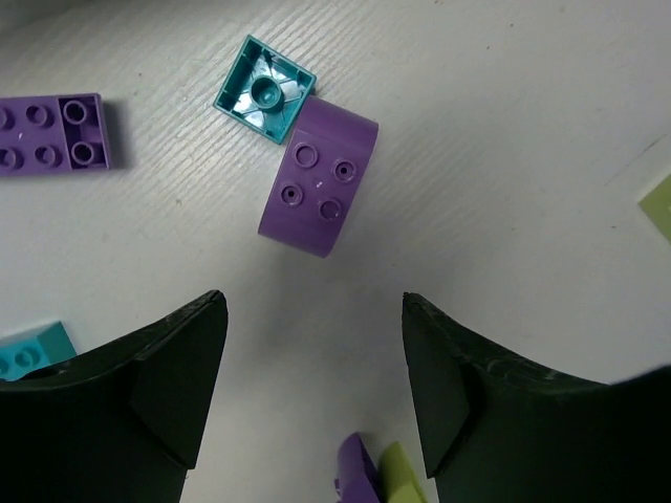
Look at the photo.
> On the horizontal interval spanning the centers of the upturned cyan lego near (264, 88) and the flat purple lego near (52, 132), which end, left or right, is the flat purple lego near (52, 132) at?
Left
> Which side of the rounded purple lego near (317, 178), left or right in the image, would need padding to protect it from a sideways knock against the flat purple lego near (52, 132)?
Left
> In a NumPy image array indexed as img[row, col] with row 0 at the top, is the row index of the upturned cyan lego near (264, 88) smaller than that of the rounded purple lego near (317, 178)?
Yes
